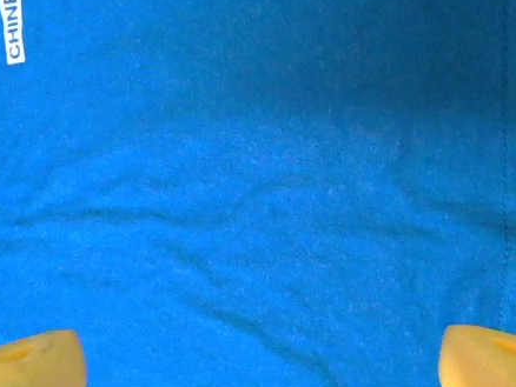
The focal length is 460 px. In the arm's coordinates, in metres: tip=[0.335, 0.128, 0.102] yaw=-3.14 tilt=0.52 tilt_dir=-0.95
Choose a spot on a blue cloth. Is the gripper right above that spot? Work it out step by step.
Blue cloth: at (268, 158)
Where the gripper would land: (331, 260)
Error right in the image: about -0.024 m
Error up in the image: about 0.040 m
Image right, in the arm's axes = (cos(yaw), sin(yaw)) = (cos(-3.14), sin(-3.14)) = (-1.000, -0.002)
Image up, in the arm's axes = (-sin(yaw), cos(yaw)) = (0.002, -1.000)
Move = error right * image right + error up * image up = -0.024 * (-1.000, -0.002) + 0.040 * (0.002, -1.000) = (0.024, -0.040) m
New position = tip + move = (0.335, 0.128) + (0.024, -0.040) = (0.359, 0.088) m
Distance to move = sqrt(0.024^2 + (-0.040)^2) = 0.047 m
Lined up (within 0.02 m)? 0.047 >= 0.02, so no
